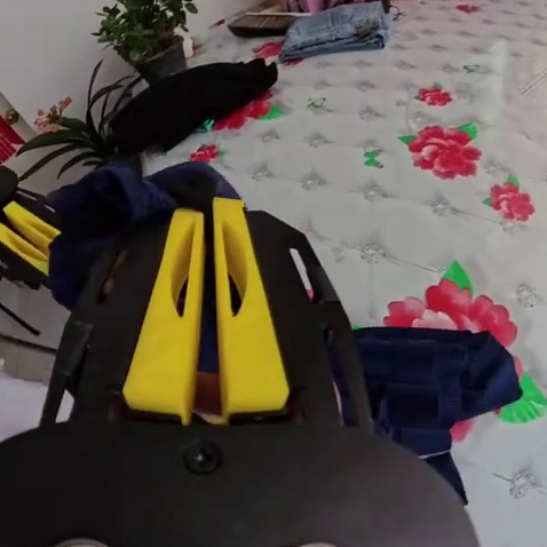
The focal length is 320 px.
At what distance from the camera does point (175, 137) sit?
0.893 metres

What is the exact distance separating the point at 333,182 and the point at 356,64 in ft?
1.643

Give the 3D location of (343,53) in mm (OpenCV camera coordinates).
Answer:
(275, -704, 908)

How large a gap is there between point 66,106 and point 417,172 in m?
1.710

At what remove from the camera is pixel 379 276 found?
0.535 m

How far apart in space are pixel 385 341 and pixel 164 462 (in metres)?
0.459

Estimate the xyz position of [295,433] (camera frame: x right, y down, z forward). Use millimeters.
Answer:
(5, 29, 57)

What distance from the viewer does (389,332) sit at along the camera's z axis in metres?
0.478

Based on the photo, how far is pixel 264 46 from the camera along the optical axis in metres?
1.089

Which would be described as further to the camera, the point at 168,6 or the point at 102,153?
the point at 102,153

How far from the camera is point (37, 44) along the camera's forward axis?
1.024 meters

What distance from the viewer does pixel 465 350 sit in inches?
16.61

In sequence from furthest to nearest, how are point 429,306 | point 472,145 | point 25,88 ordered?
point 25,88
point 472,145
point 429,306

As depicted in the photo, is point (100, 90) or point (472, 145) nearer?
point (472, 145)

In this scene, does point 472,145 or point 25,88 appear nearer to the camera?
point 472,145

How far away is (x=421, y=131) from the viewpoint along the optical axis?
0.658 m

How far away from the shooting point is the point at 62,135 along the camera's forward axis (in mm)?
1277

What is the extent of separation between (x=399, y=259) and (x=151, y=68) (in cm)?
110.6

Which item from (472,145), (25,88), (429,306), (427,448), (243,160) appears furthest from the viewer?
(25,88)

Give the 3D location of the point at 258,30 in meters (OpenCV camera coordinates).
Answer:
(-0.013, -1.038, 1.138)

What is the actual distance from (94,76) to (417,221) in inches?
61.58

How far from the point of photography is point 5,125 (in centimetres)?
141.9

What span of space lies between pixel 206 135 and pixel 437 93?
2.175 ft
